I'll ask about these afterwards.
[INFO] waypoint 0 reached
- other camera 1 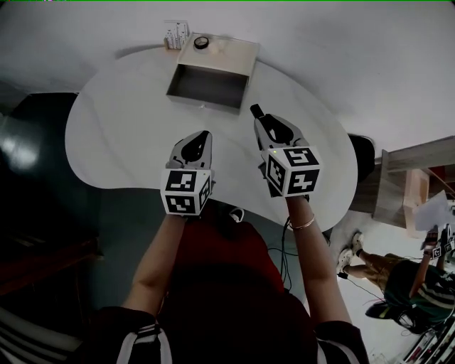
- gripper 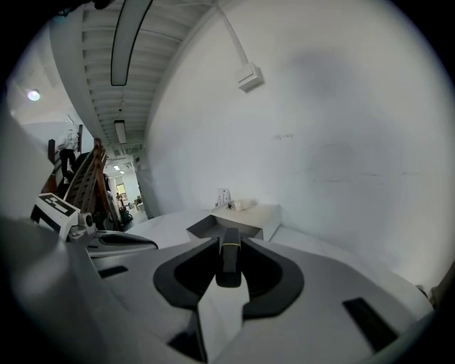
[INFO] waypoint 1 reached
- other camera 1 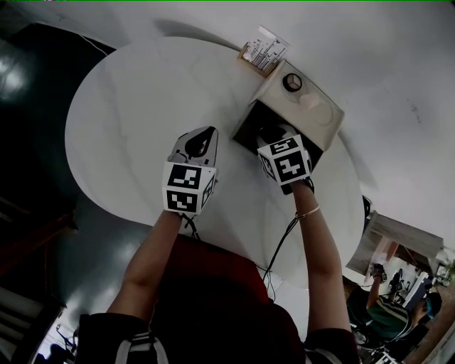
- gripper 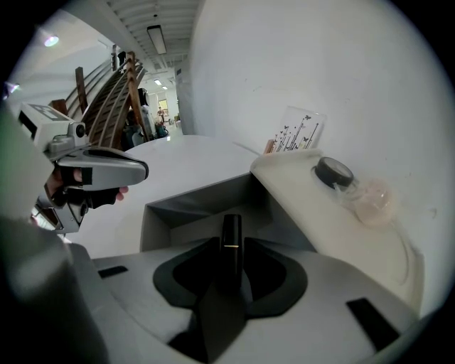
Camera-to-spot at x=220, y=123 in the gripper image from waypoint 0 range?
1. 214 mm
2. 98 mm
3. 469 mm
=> 3. 469 mm
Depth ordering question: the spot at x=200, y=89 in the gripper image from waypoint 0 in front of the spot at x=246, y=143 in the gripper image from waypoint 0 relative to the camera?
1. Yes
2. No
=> 2. No
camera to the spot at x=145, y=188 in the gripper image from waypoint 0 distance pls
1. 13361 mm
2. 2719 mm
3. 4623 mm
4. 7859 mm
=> 2. 2719 mm
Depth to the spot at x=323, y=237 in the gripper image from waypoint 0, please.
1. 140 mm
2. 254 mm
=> 2. 254 mm
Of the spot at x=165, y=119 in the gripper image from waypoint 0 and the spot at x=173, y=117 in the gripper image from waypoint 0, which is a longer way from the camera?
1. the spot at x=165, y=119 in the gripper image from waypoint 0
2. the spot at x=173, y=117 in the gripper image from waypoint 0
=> 1. the spot at x=165, y=119 in the gripper image from waypoint 0
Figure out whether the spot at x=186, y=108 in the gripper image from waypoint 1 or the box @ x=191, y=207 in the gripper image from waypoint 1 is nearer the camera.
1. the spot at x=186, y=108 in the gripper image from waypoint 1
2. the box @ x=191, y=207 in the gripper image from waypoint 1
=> 2. the box @ x=191, y=207 in the gripper image from waypoint 1
